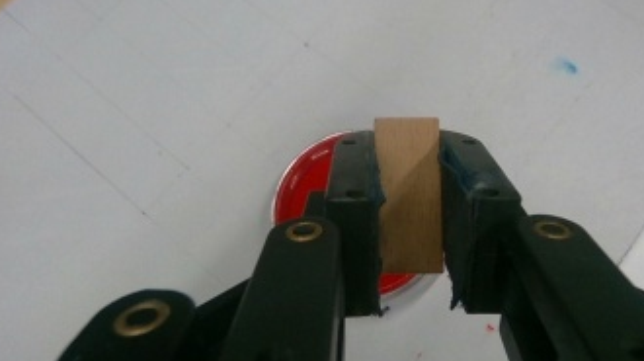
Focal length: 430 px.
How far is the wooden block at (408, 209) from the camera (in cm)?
10.3
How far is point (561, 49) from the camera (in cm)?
22.2
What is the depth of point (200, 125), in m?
0.22
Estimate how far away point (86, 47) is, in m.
0.23
